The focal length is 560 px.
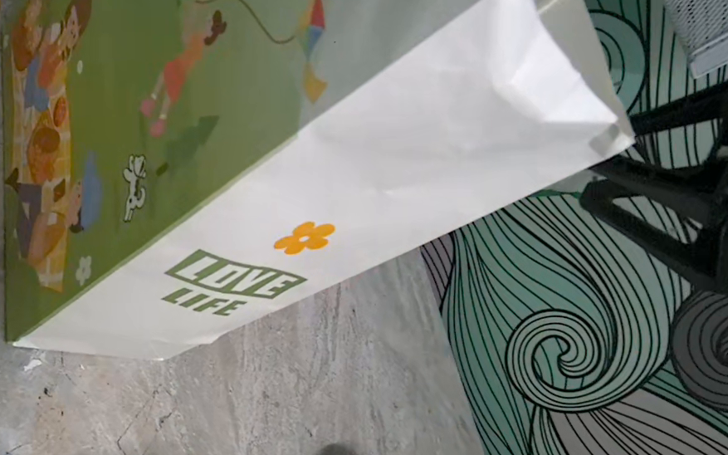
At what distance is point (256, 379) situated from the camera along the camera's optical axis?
0.418 meters

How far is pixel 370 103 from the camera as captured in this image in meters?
0.177

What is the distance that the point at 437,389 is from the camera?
651 millimetres

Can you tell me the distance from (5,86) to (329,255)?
9.31 inches

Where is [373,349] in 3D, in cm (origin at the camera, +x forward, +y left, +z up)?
(57.4, -0.8, -11.3)

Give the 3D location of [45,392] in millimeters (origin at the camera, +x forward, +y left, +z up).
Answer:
(269, 173, -83)

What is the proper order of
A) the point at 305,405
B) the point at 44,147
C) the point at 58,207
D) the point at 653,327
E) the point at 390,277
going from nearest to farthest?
the point at 58,207 < the point at 44,147 < the point at 305,405 < the point at 390,277 < the point at 653,327

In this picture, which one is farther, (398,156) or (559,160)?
(559,160)

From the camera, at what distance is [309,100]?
0.179m

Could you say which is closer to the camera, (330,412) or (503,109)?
(503,109)

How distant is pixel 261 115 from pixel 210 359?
0.243 metres

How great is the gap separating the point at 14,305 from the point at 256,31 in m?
0.187

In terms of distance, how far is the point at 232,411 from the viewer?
15.12 inches

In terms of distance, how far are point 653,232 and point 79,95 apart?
313 mm

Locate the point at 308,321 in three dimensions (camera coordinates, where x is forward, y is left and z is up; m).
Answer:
(0.501, 0.049, -0.078)

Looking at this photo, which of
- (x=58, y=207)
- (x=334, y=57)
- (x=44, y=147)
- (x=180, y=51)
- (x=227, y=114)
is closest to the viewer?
(x=334, y=57)

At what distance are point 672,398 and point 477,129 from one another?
594 mm

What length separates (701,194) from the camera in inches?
12.47

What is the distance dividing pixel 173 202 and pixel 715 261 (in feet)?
0.909

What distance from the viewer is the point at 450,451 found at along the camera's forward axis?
2.032 feet

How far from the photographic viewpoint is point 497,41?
0.169 m

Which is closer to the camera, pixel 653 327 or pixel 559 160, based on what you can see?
pixel 559 160

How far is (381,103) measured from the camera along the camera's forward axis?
0.178m
